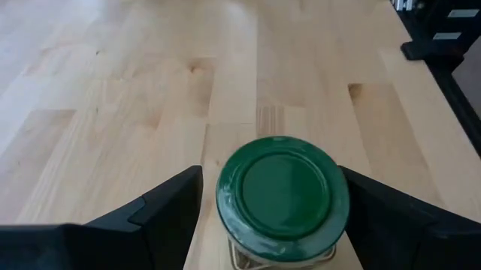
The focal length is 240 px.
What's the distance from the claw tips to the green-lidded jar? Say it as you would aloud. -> Three centimetres
